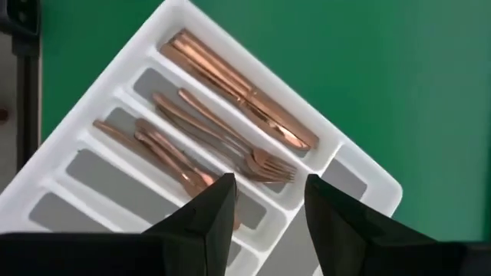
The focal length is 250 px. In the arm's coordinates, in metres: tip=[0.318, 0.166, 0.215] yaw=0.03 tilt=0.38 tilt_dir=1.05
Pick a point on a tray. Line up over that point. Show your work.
Tray: pixel (383, 188)
Going straight down, the gripper lands at: (221, 148)
Error right in the image ≈ 0.228 m
Error up in the image ≈ -0.059 m
Image right, in the arm's axes = (cos(yaw), sin(yaw)) = (cos(0.03), sin(0.03)) = (1.000, 0.030)
Image up, in the arm's axes = (-sin(yaw), cos(yaw)) = (-0.030, 1.000)
Move = error right · image right + error up · image up = 0.228 · (1.000, 0.030) + (-0.059) · (-0.030, 1.000) = (0.230, -0.052) m
New position = tip + move = (0.318, 0.166) + (0.230, -0.052) = (0.548, 0.114) m
Distance to move = √(0.230² + (-0.052)²) = 0.236 m
Lined up before moving (within 0.02 m)? 0.236 ≥ 0.02, so no
